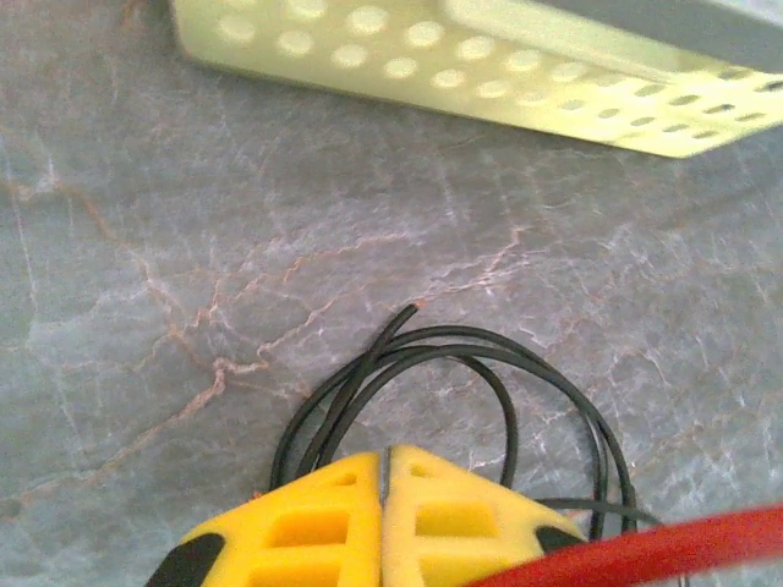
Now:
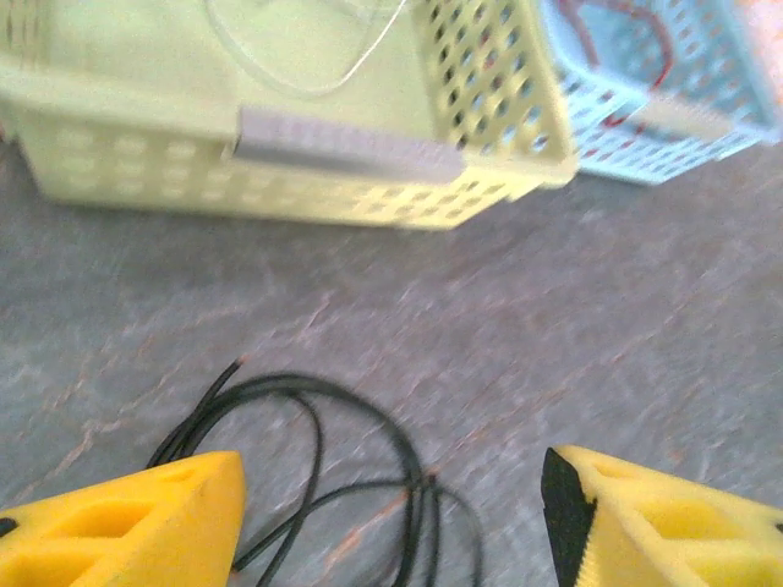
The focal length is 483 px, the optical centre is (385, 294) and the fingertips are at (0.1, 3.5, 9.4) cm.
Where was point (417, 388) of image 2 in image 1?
[617, 366]
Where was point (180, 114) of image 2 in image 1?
out of view
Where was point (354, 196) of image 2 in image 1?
[587, 91]
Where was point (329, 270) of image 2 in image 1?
[523, 196]
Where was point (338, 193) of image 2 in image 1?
[569, 84]
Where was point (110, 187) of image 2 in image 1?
[272, 43]
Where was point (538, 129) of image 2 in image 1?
out of view
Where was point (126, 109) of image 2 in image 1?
out of view
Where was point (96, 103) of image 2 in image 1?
out of view
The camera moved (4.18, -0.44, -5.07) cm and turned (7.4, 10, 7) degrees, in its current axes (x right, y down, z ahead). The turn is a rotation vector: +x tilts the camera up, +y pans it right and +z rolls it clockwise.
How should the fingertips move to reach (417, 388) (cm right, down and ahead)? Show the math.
In image 1: (617, 366)
Lens distortion: small
Corrected for the turn = (617, 366) rotated by (-7.4, -10, -7) degrees = (535, 401)
Shift in x = 535 - 417 = 118 px
Pixels from centre = 535 - 385 = 150 px
Depth = (focal length * move right - pixels from centre * move ahead) / shift = (483 * 4.18 - 150 * (-5.07)) / 118 = (2018.94 - (-760.5)) / 118 = 2779.44 / 118 = 23.6 cm
Right of the camera = (x - centre x) * depth / focal length = (417 - 385) * 23.6 / 483 = 1.6 cm
Down from the camera = (y - centre y) * depth / focal length = (388 - 294) * 23.6 / 483 = 4.6 cm
Offset = (right, down, depth) - fingertips = (1.6, 4.6, 23.6) - (0.1, 3.5, 9.4) = (1.5, 1.1, 14.2) cm
Between the fingers? no
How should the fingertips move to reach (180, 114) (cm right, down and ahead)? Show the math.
In image 1: out of view, so can't triangulate
Estimated depth ~ 12.8 cm
Right of the camera = (x - centre x) * depth / focal length = (180 - 385) * 12.8 / 483 = -5.4 cm
Down from the camera = (y - centre y) * depth / focal length = (114 - 294) * 12.8 / 483 = -4.8 cm
Offset = (right, down, depth) - fingertips = (-5.4, -4.8, 12.8) - (0.1, 3.5, 9.4) = (-5.5, -8.3, 3.4) cm
Between the fingers? no
